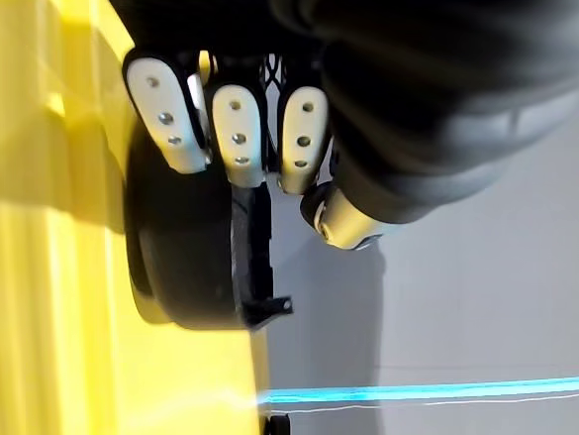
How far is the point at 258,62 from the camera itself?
0.079m

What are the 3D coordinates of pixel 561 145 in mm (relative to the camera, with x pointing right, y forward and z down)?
(622, 689, -165)

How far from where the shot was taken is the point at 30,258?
83mm

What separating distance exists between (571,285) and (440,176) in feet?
2.903

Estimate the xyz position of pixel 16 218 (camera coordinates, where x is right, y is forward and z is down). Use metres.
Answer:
(-0.076, 0.083, 0.000)

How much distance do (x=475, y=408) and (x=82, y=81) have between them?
0.945 m

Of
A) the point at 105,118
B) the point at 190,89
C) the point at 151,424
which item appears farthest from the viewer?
the point at 151,424

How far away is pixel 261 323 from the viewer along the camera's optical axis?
16.0 centimetres

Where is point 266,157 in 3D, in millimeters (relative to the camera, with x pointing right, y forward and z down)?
(-7, 98, -20)

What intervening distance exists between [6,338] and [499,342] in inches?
34.76

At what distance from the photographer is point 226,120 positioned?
83 millimetres

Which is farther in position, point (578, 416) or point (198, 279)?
point (578, 416)

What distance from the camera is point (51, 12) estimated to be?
0.291 feet

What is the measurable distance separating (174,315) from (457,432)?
884mm

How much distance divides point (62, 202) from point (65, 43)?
0.049 m

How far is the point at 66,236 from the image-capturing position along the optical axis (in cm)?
8.8

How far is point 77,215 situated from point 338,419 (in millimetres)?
853

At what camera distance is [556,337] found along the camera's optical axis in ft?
2.235

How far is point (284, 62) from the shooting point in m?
0.074

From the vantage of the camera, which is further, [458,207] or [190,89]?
[458,207]

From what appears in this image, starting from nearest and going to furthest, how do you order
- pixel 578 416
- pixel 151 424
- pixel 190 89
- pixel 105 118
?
pixel 190 89, pixel 105 118, pixel 151 424, pixel 578 416

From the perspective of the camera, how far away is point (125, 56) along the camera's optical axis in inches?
2.69

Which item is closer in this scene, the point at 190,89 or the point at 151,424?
the point at 190,89
